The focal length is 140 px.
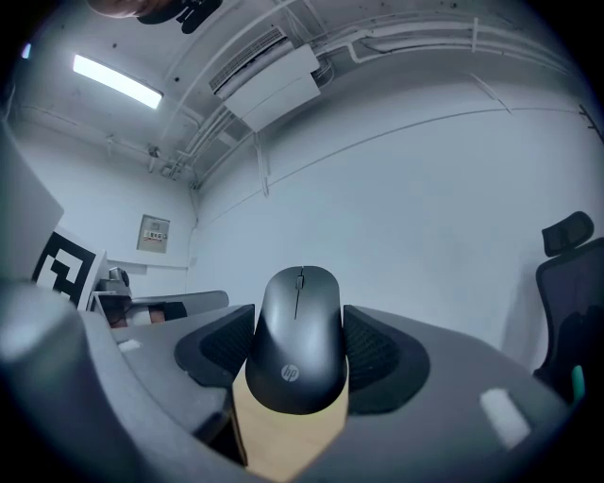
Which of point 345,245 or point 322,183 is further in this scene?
point 322,183

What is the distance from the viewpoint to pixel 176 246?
5.909ft

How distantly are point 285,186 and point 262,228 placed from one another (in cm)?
42.8

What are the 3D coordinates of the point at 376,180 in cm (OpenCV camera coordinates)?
(48.6, -37.0, 81.9)

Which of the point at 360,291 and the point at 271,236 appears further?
the point at 271,236

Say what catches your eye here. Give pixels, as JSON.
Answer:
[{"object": "dark computer mouse", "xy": [295, 349]}]

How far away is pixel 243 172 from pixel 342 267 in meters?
1.58

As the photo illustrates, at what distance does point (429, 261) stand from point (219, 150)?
102.93 inches

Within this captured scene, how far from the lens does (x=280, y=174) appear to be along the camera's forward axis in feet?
4.15

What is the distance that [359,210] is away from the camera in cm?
85.1

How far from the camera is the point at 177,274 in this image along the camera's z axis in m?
1.76

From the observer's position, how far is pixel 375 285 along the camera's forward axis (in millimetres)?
730

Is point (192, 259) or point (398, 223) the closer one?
point (398, 223)

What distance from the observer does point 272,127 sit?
1521 millimetres

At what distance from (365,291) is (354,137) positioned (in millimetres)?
1117

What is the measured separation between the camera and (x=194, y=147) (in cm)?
146.8

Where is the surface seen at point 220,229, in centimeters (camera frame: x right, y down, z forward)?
(-99.8, -10.5, 164.7)

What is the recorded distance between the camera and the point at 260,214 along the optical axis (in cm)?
130.9
